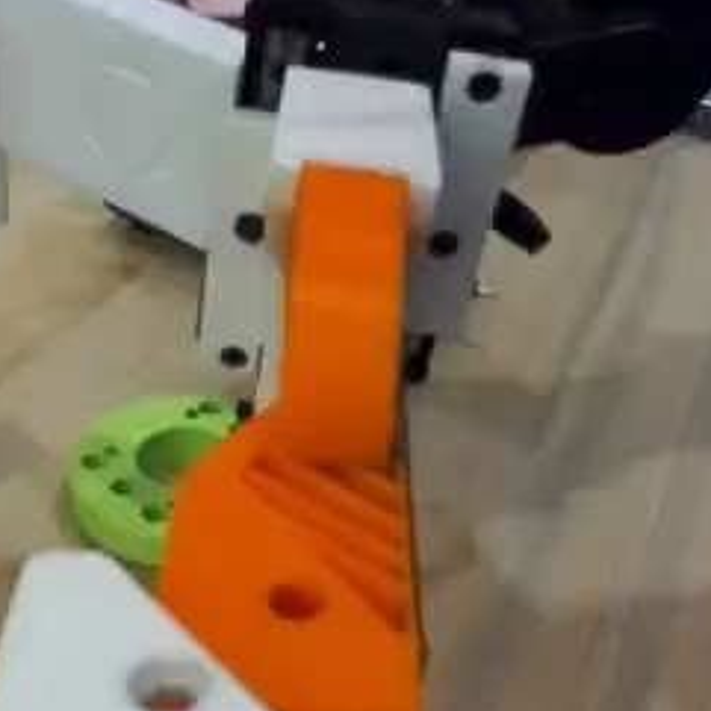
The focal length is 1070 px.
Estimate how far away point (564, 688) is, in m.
0.366
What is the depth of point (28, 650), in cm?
13.1
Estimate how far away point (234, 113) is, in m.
0.251
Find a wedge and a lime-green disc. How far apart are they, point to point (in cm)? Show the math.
Wedge: pixel (323, 514), depth ≈ 17.2 cm
Lime-green disc: pixel (146, 467), depth ≈ 42.5 cm
Offset across the image ≈ 6.7 cm
Depth offset = 42.5 − 17.2 = 25.3 cm
Total distance = √(offset across the image² + depth offset²) = √(6.7² + 25.3²) = 26.2 cm
